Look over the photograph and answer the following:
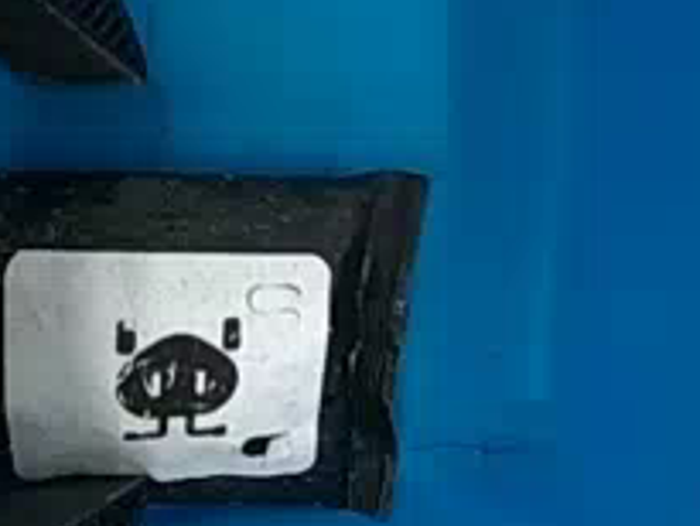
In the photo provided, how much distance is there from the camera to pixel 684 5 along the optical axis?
0.551 feet

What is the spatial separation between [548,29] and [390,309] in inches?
3.59

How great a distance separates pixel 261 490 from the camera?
0.18 m

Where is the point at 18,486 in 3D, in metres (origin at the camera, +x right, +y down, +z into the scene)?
(-0.069, 0.047, 0.163)

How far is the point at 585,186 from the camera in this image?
0.651 feet

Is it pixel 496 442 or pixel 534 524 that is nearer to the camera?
pixel 534 524

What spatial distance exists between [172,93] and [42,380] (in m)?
0.08

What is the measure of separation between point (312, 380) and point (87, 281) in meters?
0.05

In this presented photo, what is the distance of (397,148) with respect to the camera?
20.5 centimetres

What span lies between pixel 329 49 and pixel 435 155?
41 millimetres

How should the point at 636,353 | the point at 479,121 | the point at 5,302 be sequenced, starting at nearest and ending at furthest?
the point at 5,302
the point at 636,353
the point at 479,121

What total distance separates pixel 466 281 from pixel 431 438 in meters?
0.05

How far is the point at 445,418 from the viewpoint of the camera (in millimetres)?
220

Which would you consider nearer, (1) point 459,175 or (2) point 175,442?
(2) point 175,442

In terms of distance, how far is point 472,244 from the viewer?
21.3cm

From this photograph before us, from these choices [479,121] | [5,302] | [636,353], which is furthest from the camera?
[479,121]

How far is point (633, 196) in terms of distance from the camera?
0.18 m

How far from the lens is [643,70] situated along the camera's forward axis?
18.0 centimetres

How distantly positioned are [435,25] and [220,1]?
5.8 centimetres

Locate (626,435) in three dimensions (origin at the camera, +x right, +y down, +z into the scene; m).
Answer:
(0.073, 0.045, 0.189)

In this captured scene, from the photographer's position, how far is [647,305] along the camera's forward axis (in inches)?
7.15

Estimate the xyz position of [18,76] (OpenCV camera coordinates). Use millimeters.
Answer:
(-77, -44, 180)

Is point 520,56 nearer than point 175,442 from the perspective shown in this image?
No
